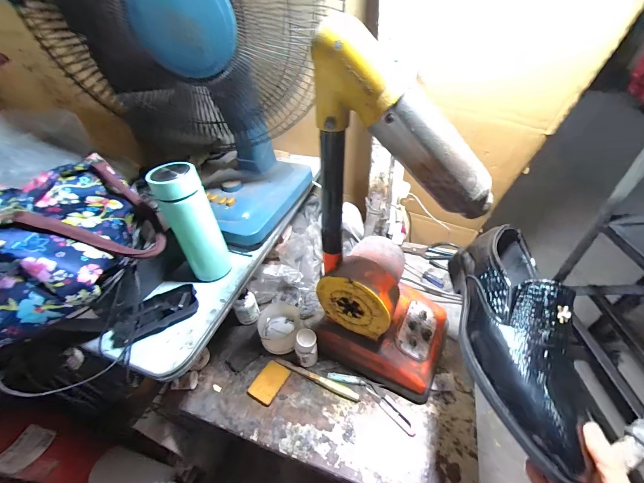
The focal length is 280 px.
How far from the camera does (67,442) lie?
616mm

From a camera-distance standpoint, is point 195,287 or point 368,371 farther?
point 368,371

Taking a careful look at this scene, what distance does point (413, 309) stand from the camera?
1.790ft

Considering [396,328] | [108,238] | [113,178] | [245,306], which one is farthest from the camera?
[245,306]

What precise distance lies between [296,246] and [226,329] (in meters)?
0.253

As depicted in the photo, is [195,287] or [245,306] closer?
[195,287]

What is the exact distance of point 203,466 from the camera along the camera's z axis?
0.737 meters

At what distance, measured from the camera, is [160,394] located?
1.699 feet

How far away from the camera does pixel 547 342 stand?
287 millimetres

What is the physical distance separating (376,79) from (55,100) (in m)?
0.744

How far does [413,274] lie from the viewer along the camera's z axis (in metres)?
0.704

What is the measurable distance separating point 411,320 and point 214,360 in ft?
1.355

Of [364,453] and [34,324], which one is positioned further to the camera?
[364,453]

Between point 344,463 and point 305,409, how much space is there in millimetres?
102

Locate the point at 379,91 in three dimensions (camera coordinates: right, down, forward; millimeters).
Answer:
(54, -140, 260)

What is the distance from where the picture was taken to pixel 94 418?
639 millimetres

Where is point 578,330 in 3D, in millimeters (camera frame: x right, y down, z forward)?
(562, 196, 611)

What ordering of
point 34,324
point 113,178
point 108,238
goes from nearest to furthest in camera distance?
1. point 34,324
2. point 108,238
3. point 113,178

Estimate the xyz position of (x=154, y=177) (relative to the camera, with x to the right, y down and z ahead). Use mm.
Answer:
(-223, -86, 372)

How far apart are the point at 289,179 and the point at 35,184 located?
1.361 ft

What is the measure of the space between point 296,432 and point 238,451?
0.433 meters

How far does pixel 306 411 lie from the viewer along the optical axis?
19.61 inches

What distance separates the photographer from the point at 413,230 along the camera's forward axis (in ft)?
2.737
